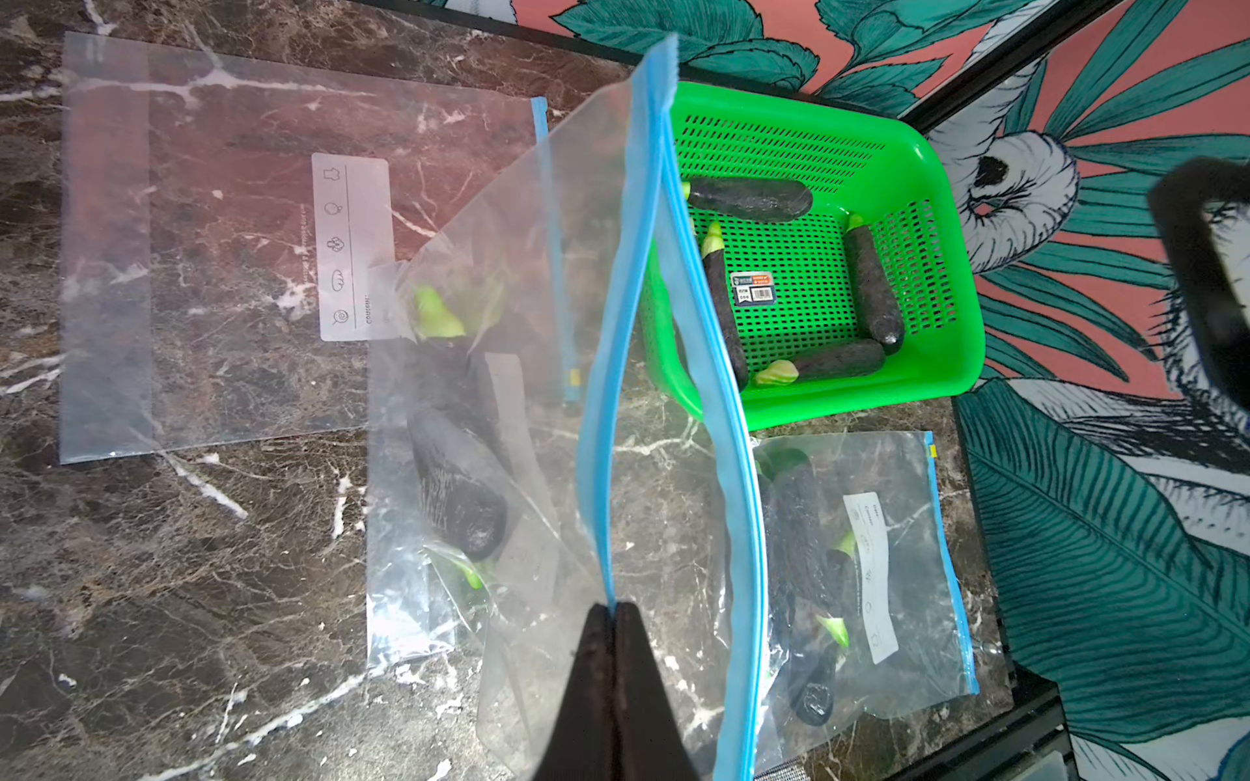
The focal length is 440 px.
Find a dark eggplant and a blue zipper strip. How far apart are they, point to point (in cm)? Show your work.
Dark eggplant: pixel (879, 313), depth ≈ 48.9 cm
Blue zipper strip: pixel (952, 581), depth ≈ 50.4 cm
Gap across the image ≈ 30.3 cm
Depth gap = 50.4 - 48.9 = 1.5 cm
Straight-line distance = √(gap across the image² + depth gap²) = √(30.3² + 1.5²) = 30.3 cm
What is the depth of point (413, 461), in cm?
32.9
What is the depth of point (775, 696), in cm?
37.3
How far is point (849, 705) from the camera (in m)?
0.402
